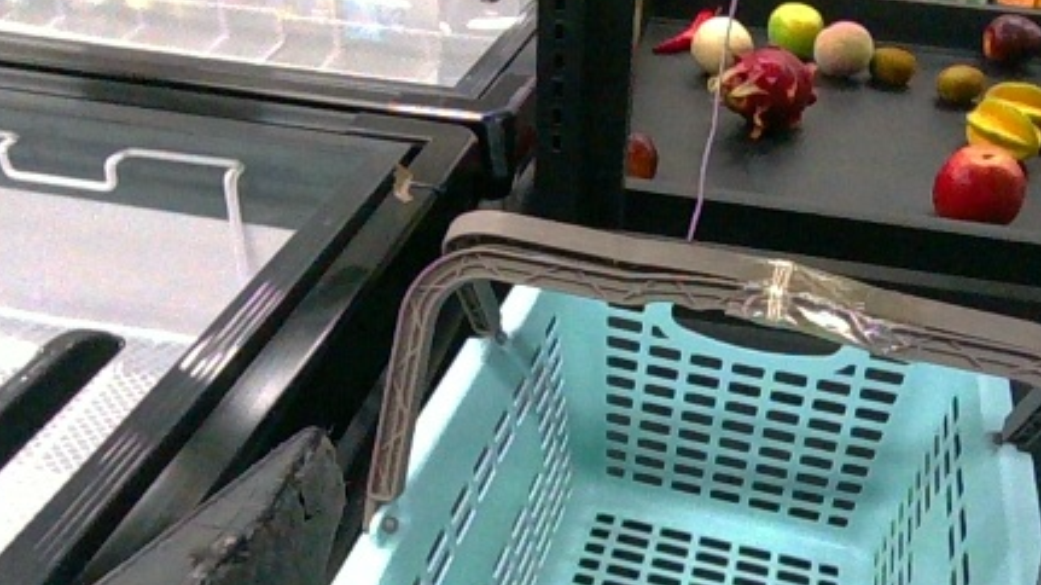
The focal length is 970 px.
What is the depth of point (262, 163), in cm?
81.9
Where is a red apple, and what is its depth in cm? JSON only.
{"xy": [979, 184], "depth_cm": 105.7}
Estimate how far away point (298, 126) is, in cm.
84.1
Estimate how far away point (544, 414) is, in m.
0.62
